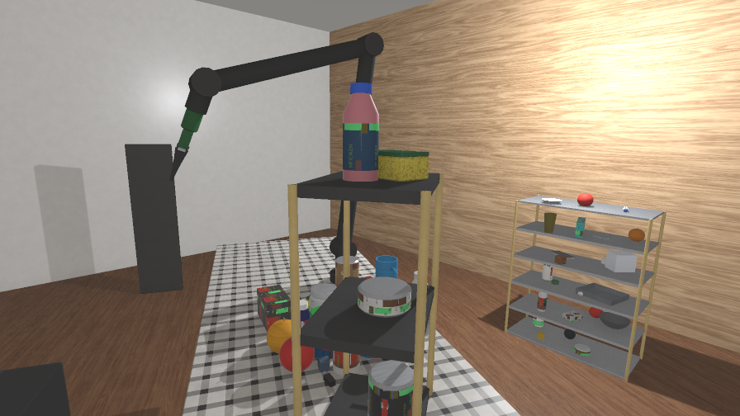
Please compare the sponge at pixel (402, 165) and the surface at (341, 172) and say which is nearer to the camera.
In the comparison between the sponge at pixel (402, 165) and the surface at (341, 172), the closer to the camera is the sponge at pixel (402, 165).

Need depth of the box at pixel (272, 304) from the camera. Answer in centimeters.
The range from the camera to the box at pixel (272, 304) is 94.9 centimeters.

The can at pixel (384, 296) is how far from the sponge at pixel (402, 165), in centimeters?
The sponge at pixel (402, 165) and the can at pixel (384, 296) are 19.6 centimeters apart.

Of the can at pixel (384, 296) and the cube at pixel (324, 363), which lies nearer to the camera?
Between the can at pixel (384, 296) and the cube at pixel (324, 363), the one closer to the camera is the can.

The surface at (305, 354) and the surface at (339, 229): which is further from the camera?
Of the surface at (305, 354) and the surface at (339, 229), the more distant from the viewpoint is the surface at (339, 229).

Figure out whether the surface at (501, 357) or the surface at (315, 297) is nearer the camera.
Comparing the surface at (315, 297) with the surface at (501, 357), the nearer to the camera is the surface at (315, 297).

